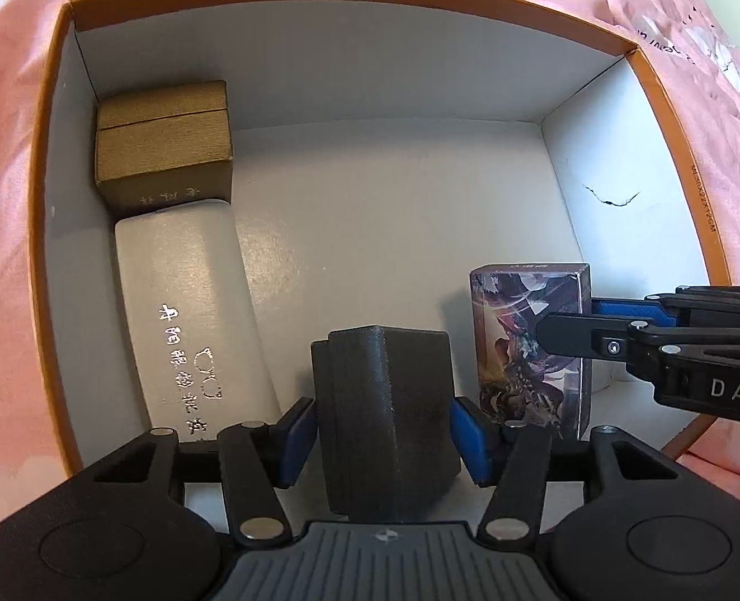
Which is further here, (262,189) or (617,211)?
(617,211)

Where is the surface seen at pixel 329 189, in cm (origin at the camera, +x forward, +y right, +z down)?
(22.6, -2.3, -6.1)

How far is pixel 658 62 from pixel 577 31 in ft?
0.471

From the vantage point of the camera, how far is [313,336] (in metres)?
0.210

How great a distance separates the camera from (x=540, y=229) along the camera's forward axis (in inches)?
10.62

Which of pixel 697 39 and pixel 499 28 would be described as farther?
pixel 697 39

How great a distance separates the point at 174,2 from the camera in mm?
109

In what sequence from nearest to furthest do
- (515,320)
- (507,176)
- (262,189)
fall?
(515,320) → (262,189) → (507,176)

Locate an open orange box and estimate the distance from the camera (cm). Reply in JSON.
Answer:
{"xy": [680, 146], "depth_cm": 18.1}

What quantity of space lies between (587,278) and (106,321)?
203 millimetres

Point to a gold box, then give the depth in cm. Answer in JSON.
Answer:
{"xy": [166, 152], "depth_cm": 14.6}

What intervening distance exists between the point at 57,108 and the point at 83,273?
55 millimetres

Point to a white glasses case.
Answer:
(188, 315)

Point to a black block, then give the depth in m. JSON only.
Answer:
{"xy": [384, 414], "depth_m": 0.136}

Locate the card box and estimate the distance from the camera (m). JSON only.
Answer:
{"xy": [524, 337], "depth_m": 0.186}

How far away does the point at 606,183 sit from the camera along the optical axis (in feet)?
0.793

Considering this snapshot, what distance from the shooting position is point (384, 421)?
0.445 feet

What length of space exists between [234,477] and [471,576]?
1.90 inches

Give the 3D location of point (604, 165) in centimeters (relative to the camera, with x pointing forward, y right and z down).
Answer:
(23.9, 15.7, -9.2)

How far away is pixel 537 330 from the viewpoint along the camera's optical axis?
0.175 m

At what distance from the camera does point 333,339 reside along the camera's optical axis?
148 millimetres

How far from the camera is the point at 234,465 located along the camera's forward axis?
0.080 meters
